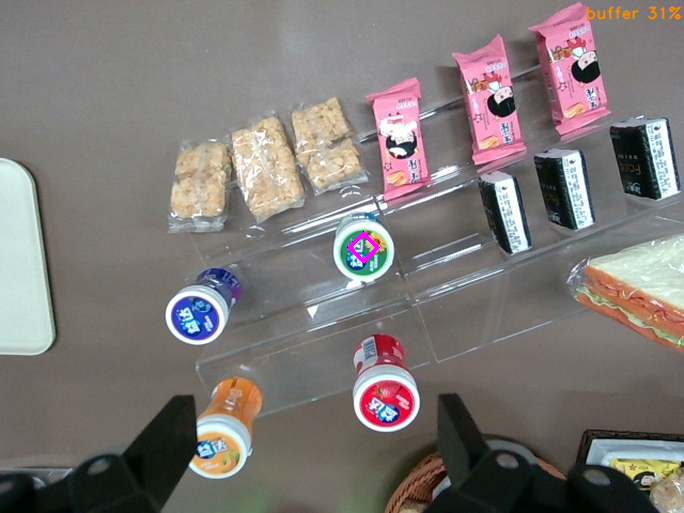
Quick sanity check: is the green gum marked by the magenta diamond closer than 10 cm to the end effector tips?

No.

